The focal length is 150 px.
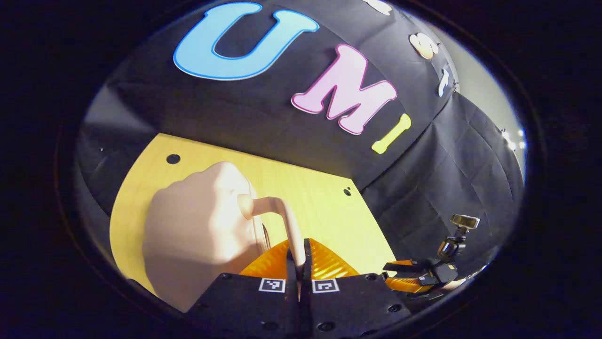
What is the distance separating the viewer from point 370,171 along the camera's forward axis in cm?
82.4

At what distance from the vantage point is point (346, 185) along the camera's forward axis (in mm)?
850

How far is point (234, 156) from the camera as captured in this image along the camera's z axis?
563 millimetres

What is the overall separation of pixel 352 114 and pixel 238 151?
0.472 meters

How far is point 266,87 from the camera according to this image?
0.353 m

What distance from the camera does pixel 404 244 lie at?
73.6 centimetres

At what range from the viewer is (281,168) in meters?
0.657

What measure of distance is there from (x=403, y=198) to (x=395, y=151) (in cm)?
38.5

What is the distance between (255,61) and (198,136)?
0.337m

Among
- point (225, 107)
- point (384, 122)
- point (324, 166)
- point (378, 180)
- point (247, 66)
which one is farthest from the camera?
point (378, 180)

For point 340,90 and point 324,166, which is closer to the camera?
point 340,90

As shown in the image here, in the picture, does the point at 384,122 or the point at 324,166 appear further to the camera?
the point at 324,166

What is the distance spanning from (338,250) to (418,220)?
68.5 cm

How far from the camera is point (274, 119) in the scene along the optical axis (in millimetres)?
446

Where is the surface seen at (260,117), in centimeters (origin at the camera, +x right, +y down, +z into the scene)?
(-12.4, -19.1, 42.9)

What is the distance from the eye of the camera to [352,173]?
0.808m

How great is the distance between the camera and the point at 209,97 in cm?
32.2

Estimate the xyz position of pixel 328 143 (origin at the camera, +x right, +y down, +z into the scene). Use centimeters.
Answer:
(11.4, -12.7, 58.1)

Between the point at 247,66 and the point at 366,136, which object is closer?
the point at 247,66

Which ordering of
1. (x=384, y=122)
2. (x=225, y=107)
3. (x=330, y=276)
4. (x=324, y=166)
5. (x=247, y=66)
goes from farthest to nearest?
1. (x=324, y=166)
2. (x=384, y=122)
3. (x=225, y=107)
4. (x=247, y=66)
5. (x=330, y=276)

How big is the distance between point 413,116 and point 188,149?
1009mm

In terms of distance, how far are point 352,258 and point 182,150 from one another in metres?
0.804

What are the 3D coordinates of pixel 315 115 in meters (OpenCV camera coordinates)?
(0.050, -0.209, 0.458)
